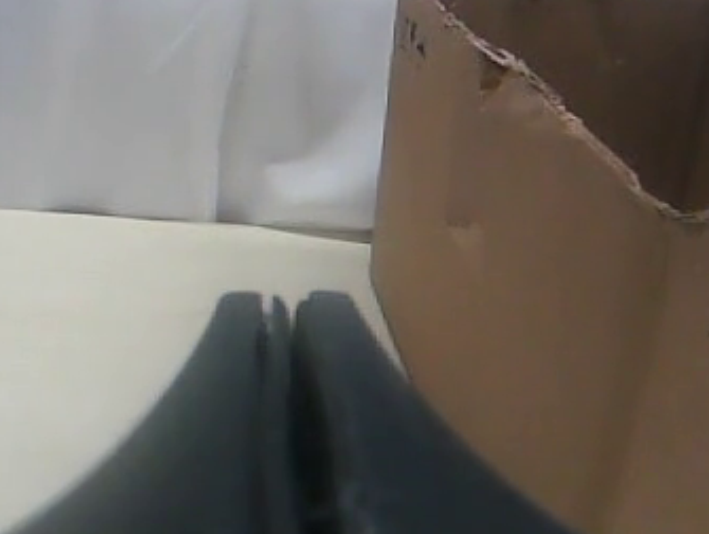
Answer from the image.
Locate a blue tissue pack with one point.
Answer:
I don't see the blue tissue pack anywhere in the frame.
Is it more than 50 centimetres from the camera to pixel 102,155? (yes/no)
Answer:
Yes.
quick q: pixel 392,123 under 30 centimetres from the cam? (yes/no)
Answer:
No.
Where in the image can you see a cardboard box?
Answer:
536,314
